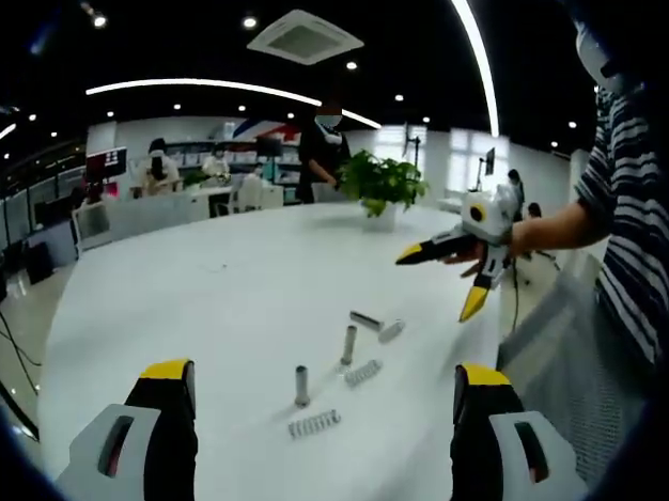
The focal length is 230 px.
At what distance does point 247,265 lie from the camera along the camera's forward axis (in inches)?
20.83

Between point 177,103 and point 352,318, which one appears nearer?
point 352,318

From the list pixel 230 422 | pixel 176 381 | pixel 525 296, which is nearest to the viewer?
pixel 176 381

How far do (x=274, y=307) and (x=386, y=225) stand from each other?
2.173 feet

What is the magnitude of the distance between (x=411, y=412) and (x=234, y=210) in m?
2.878

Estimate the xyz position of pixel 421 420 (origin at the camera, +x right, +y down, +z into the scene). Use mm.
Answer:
(95, 180, 179)

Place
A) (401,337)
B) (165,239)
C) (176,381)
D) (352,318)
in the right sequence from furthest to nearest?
(165,239) > (352,318) > (401,337) > (176,381)

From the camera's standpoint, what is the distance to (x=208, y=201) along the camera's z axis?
8.363 feet

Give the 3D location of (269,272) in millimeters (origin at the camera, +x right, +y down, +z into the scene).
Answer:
(-147, 50, 499)

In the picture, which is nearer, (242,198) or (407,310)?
(407,310)

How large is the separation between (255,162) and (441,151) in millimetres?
4093

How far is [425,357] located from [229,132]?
535.9cm

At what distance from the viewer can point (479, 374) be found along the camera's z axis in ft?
0.261

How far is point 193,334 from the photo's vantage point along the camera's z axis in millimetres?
276

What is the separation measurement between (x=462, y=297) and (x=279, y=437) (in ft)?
1.436

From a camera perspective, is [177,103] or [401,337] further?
[177,103]

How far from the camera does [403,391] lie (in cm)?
22.0

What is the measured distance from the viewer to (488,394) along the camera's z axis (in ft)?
0.208

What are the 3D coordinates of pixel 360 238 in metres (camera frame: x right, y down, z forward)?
(0.093, -0.042, 0.799)

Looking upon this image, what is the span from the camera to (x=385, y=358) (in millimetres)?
274

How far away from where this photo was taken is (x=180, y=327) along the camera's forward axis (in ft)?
0.932

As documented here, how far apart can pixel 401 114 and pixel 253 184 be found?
3861 millimetres

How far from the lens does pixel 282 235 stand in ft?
2.590
